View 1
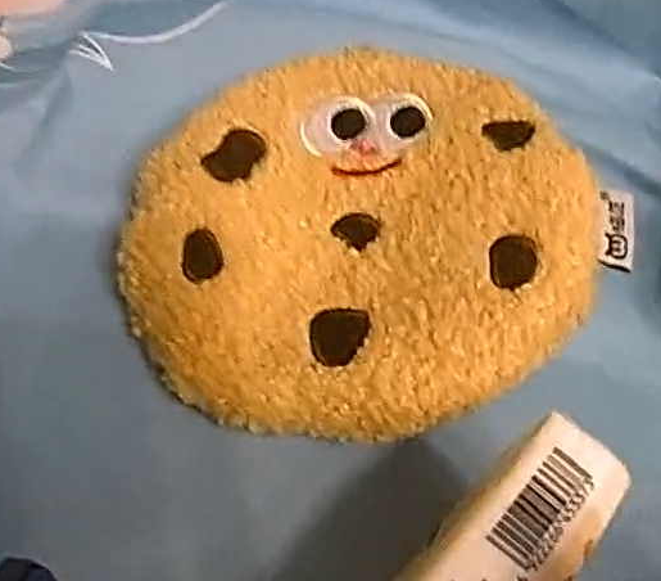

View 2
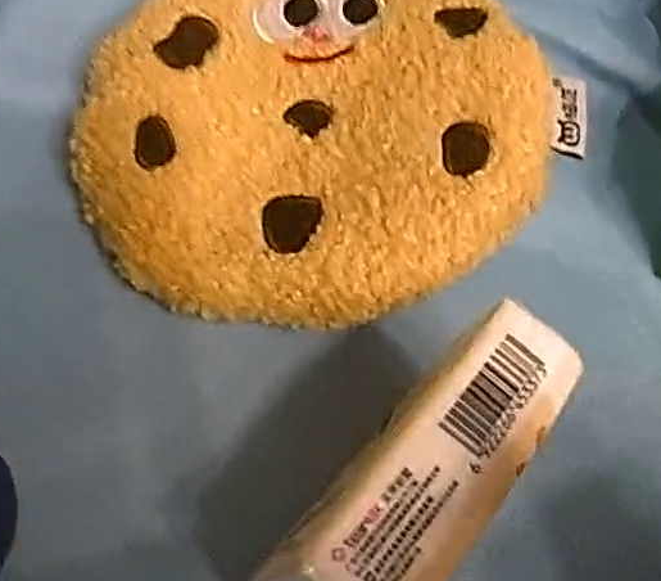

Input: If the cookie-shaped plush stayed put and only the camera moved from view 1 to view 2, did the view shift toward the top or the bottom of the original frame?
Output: the bottom
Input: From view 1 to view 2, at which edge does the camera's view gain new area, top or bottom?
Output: bottom
